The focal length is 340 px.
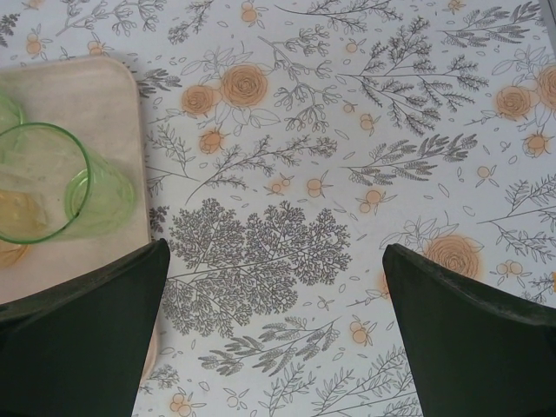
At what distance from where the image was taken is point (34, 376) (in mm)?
69

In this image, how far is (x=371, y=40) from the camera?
29.1 cm

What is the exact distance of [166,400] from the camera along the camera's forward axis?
256mm

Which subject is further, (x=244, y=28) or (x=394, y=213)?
(x=244, y=28)

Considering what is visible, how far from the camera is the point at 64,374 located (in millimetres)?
79

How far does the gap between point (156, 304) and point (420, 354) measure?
0.324ft

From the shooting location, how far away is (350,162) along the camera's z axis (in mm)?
276

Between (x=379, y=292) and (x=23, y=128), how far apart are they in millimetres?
264

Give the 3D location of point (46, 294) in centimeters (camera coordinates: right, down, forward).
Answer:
(-6.1, 2.3, 8.8)

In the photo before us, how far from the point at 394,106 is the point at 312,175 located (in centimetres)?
9.0

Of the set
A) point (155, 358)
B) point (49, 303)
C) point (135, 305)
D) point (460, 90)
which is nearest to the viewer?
point (49, 303)

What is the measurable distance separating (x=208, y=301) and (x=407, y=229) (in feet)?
0.543

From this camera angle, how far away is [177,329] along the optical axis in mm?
263

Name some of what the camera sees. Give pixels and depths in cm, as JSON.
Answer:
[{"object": "light green tumbler", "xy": [52, 186], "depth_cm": 27.6}]

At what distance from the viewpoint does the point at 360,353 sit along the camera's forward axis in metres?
0.255

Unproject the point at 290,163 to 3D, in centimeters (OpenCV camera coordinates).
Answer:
(0.9, -3.5, 27.8)

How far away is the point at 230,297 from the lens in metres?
0.265

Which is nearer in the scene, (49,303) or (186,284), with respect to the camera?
(49,303)
